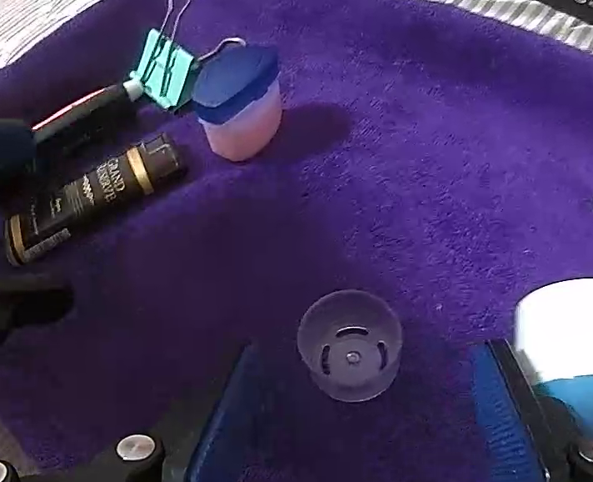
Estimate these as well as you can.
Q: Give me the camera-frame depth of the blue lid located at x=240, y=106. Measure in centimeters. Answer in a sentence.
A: The camera is separated from the blue lid located at x=240, y=106 by 17.2 cm.
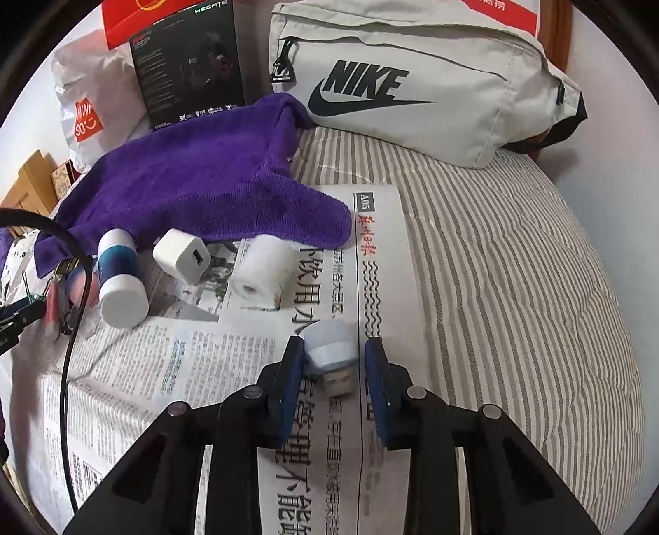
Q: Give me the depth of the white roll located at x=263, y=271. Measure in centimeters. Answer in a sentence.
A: The camera is separated from the white roll located at x=263, y=271 by 13.2 cm.
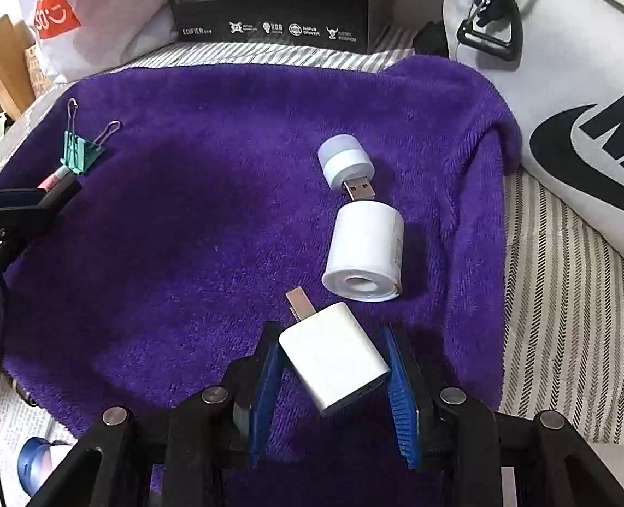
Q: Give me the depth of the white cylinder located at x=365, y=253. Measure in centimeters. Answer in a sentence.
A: The camera is separated from the white cylinder located at x=365, y=253 by 11.8 cm.
